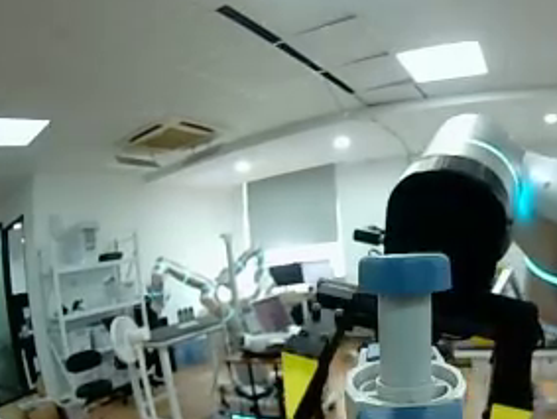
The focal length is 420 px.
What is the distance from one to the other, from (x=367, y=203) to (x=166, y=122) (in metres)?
3.009

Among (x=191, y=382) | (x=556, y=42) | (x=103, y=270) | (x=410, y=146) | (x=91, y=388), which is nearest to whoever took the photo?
(x=556, y=42)

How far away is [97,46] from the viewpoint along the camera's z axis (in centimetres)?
229.5

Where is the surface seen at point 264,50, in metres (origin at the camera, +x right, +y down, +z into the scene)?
(-0.157, -1.104, 2.758)

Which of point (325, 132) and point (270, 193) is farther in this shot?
point (270, 193)

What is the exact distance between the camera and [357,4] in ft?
7.306

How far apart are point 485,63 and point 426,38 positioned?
2.146ft

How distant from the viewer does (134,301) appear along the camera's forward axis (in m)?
4.664

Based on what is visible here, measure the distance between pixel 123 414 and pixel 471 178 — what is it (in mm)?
4081

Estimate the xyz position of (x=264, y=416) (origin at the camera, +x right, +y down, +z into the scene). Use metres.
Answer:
(-0.134, 1.267, 2.403)

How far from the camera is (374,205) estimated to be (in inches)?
219.70

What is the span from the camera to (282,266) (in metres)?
6.148

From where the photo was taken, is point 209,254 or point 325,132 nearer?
point 325,132

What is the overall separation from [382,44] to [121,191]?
3.682 m

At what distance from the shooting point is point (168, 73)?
2.890 metres

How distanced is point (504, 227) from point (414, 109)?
12.478ft

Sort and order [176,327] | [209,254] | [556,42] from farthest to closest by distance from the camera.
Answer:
[209,254] → [176,327] → [556,42]

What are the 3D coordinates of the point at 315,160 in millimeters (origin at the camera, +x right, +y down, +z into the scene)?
(480, -669, 5680)

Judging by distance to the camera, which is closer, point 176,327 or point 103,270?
point 176,327

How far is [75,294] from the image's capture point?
4.364 m

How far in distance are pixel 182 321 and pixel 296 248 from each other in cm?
298.3

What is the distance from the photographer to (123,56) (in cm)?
250.2

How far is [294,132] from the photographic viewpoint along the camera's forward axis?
14.266ft
